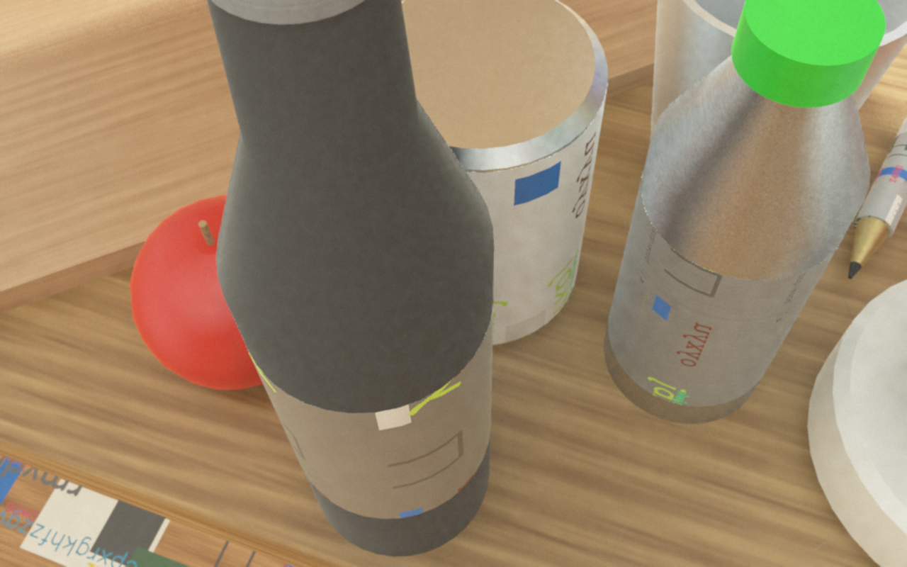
Depth estimate for the bottle @ (742, 208), please. In inches, please. Tell me briefly. It's about 9.0 in away.
Depth estimate for the point at (448, 405), please. In inches, please. Tell me briefly. It's about 8.7 in away.
Depth estimate for the point at (356, 361), please. In inches, please. Tell me briefly. It's about 7.3 in away.
Depth estimate for the point at (324, 223), please. In inches, please. Tell me briefly. It's about 6.5 in away.
Depth estimate for the point at (432, 64), please. In inches, please. Tell me briefly. It's about 10.6 in away.
Depth estimate for the point at (720, 233), please. In inches, please. Tell me briefly. It's about 9.2 in away.
What's the distance to the point at (558, 131) from the camera position? In inches, please. Tell me briefly. 10.0 in or so.
Distance from the bottle @ (742, 208) to the point at (431, 412)? In inches, please. Tell me briefly. roughly 3.5 in
